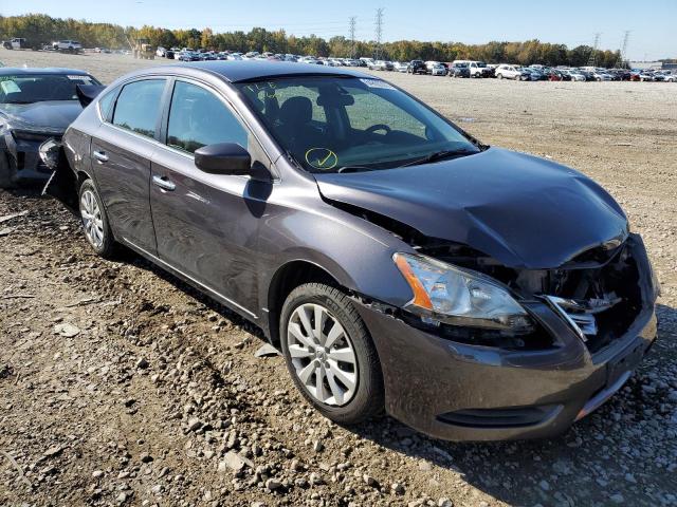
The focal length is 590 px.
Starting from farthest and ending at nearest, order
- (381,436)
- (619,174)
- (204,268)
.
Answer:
1. (619,174)
2. (204,268)
3. (381,436)

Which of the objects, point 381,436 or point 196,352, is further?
point 196,352

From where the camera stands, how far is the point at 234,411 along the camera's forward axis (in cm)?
318

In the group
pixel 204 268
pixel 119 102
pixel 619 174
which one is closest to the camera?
pixel 204 268

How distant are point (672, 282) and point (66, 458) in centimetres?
466

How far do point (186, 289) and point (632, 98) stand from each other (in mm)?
32387

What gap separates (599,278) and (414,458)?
1.26m

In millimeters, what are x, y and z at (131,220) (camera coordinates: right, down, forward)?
(-1582, -255, 4480)

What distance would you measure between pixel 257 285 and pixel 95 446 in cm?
115

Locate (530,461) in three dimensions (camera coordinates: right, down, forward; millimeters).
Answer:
(919, 995, 2803)

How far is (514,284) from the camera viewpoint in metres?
2.53

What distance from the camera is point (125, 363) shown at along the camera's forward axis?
365 cm

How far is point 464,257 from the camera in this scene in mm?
2604

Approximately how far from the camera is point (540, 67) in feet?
249

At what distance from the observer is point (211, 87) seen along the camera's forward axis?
3.73m

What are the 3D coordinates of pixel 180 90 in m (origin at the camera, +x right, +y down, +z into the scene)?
(-1.08, -1.12, 4.01)

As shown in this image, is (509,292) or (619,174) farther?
(619,174)

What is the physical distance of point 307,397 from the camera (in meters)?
3.18

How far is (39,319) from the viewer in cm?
422

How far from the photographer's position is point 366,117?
158 inches

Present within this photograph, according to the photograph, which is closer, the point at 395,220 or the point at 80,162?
the point at 395,220

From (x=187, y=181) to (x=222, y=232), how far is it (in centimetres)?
48

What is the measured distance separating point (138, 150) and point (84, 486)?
241cm
